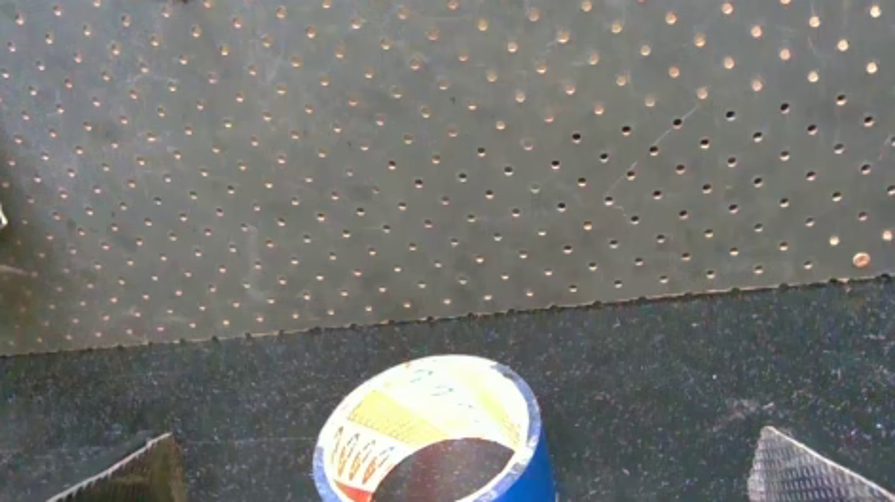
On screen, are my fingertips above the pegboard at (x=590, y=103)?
No.

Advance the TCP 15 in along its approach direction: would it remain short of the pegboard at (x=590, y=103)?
No.

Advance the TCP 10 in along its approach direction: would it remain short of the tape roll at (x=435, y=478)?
No.

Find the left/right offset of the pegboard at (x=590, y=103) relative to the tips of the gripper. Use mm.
59 mm to the right.

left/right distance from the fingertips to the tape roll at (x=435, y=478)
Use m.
0.017 m to the left.

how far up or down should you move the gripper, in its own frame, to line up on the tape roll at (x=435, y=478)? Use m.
0.151 m down.

